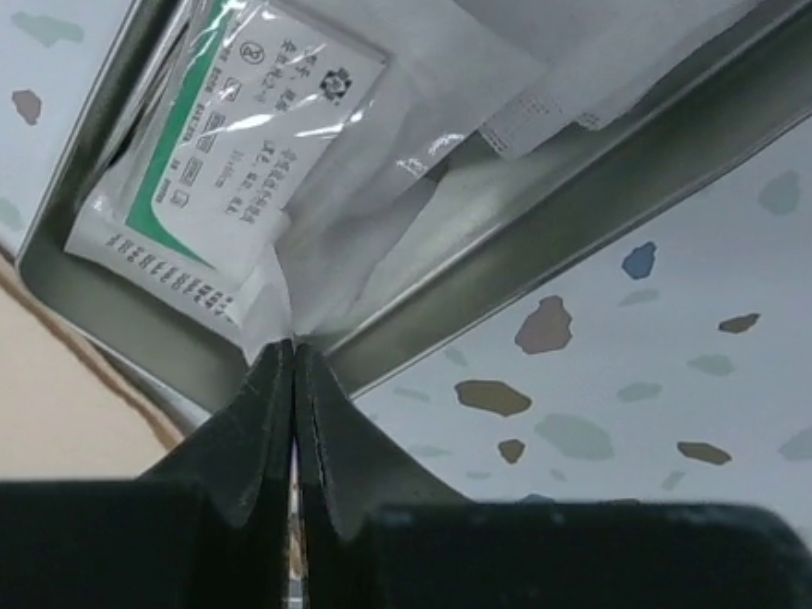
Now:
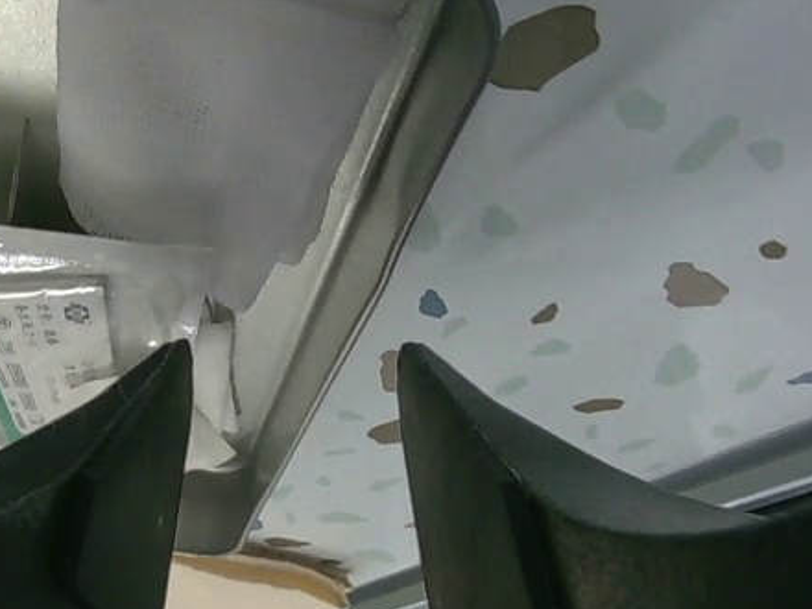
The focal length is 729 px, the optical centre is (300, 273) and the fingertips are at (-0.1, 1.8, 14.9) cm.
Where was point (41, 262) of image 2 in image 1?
[349, 5]
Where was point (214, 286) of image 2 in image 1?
[497, 120]
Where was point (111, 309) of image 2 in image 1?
[369, 99]
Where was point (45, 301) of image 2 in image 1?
[317, 52]
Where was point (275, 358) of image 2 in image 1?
[431, 259]
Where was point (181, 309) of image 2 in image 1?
[431, 139]
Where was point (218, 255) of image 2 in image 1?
[538, 79]
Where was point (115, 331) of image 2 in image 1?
[347, 129]
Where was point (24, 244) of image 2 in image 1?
out of view
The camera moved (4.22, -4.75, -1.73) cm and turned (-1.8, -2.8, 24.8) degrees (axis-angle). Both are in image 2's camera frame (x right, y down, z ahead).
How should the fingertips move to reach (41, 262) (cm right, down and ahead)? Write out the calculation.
Same point in image 1: (349, 5)
Lens distortion: small
Corrected for the turn = (349, 5) rotated by (1.8, 2.8, -24.8) degrees = (261, -24)
Parallax in y = -24 - 262 = -286 px
Pixels from centre = -24 - 273 = -297 px
Depth = (focal length * move down - pixels from centre * move ahead) / parallax = (729 * (-4.75) - (-297) * (-1.73)) / (-286) = (-3462.75 - 513.81) / (-286) = -3976.56 / (-286) = 13.9 cm
Right of the camera = (x - centre x) * depth / focal length = (41 - 300) * 13.9 / 729 = -4.9 cm
Down from the camera = (y - centre y) * depth / focal length = (262 - 273) * 13.9 / 729 = -0.2 cm
From the fingertips = (right, down, depth) - fingertips = (-4.9, -0.2, 13.9) - (-0.1, 1.8, 14.9) = (-4.8, -2.0, -1.0) cm
Between the fingers? no
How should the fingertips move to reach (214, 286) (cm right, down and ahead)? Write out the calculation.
Same point in image 1: (497, 120)
Lens distortion: small
Corrected for the turn = (497, 120) rotated by (1.8, 2.8, -24.8) degrees = (447, 17)
Parallax in y = 17 - 286 = -269 px
Pixels from centre = 17 - 273 = -256 px
Depth = (focal length * move down - pixels from centre * move ahead) / parallax = (729 * (-4.75) - (-256) * (-1.73)) / (-269) = (-3462.75 - 442.88) / (-269) = -3905.63 / (-269) = 14.5 cm
Right of the camera = (x - centre x) * depth / focal length = (214 - 300) * 14.5 / 729 = -1.7 cm
Down from the camera = (y - centre y) * depth / focal length = (286 - 273) * 14.5 / 729 = 0.3 cm
From the fingertips = (right, down, depth) - fingertips = (-1.7, 0.3, 14.5) - (-0.1, 1.8, 14.9) = (-1.6, -1.5, -0.4) cm
Between the fingers? maybe
